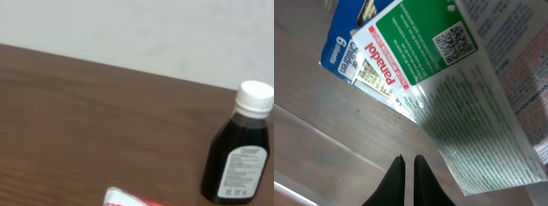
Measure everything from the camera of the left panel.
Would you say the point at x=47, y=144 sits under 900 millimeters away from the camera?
yep
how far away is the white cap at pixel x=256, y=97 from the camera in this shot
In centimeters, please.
33.9 centimeters
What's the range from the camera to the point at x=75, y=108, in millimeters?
515 millimeters
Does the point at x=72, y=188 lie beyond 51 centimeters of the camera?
nope
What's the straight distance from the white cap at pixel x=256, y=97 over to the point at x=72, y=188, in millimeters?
177 millimeters
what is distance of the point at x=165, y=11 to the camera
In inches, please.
23.2 inches
